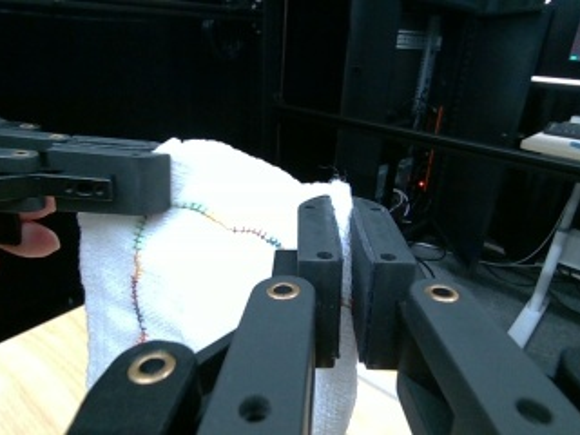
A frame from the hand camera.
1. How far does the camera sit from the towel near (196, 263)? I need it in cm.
15 centimetres
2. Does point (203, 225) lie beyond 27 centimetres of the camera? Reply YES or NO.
NO
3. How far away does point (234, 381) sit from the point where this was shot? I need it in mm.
51 millimetres
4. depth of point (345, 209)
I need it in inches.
4 inches
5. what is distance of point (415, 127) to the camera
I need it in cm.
200 centimetres
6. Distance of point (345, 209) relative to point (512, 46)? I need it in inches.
63 inches
